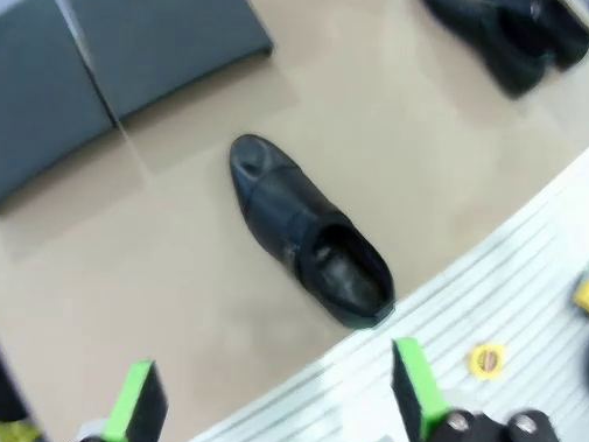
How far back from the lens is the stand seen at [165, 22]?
476 millimeters
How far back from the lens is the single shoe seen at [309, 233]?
422 millimeters
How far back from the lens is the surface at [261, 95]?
551 millimeters
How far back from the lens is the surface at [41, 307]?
466 millimeters
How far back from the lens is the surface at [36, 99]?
441 millimeters
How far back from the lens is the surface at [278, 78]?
559 millimeters
